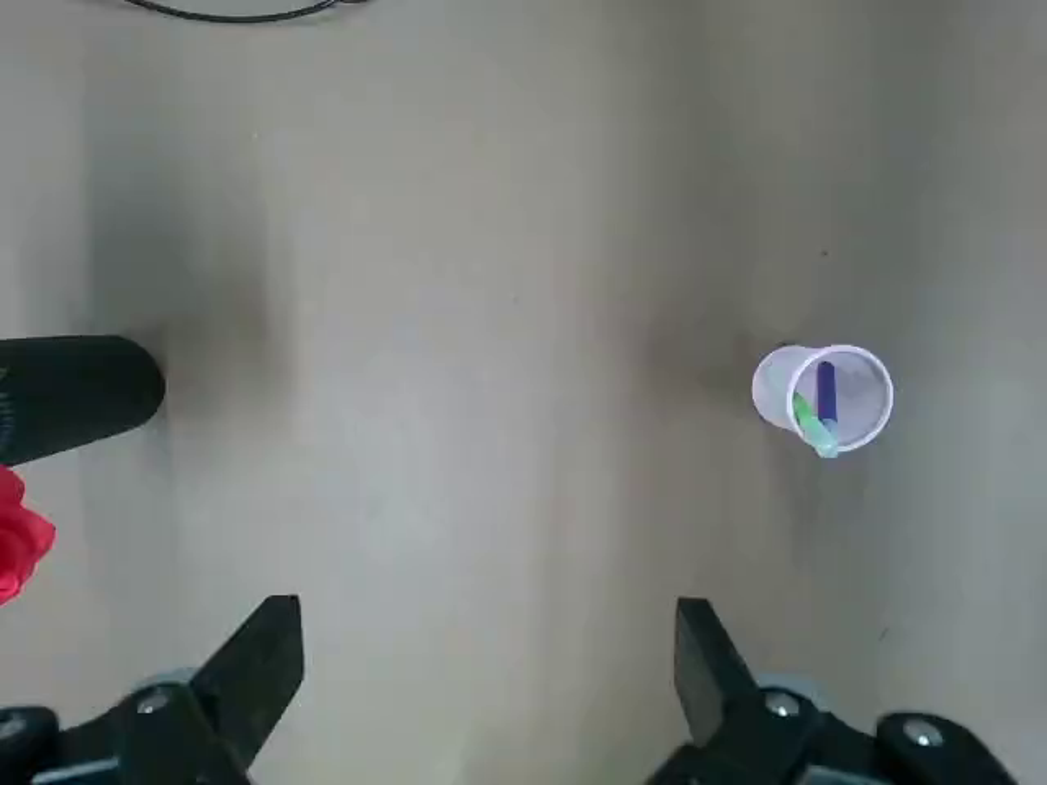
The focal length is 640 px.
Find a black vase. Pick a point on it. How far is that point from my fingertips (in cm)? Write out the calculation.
Where the fingertips would meet: at (492, 607), depth ≈ 15.6 cm
Black vase: at (74, 391), depth ≈ 48.4 cm
Ahead = object depth - fingertip depth = 48.4 - 15.6 = 32.8 cm
Right of the fingertips ≈ -33.9 cm
Down from the fingertips ≈ -5.8 cm
Total distance = √(ahead² + right² + down²) = √(32.8² + (-33.9)² + (-5.8)²) = 47.5 cm
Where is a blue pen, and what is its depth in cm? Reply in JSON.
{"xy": [826, 372], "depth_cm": 60.1}
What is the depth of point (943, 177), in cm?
59.7
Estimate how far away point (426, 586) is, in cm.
64.9
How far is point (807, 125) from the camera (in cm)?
59.1
